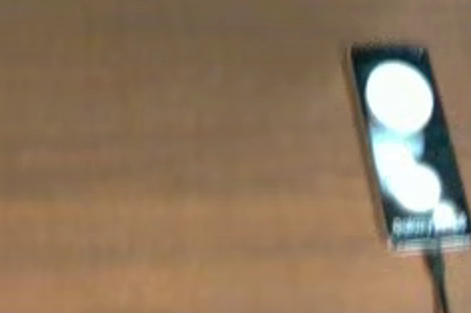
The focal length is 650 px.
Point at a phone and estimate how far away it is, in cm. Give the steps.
Position in the image: (404, 134)
Edge pixels: (385, 44), (432, 250)
Span in the image = sqrt((432 - 385)**2 + (250 - 44)**2) = 211 px
Actual span ~ 17.1 cm
Distance from the camera = focal length * actual span / span in the image = 650 * 17.1 / 211 = 52.7 cm
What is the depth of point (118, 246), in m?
0.44
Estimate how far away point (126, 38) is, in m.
0.51
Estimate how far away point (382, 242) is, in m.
0.47
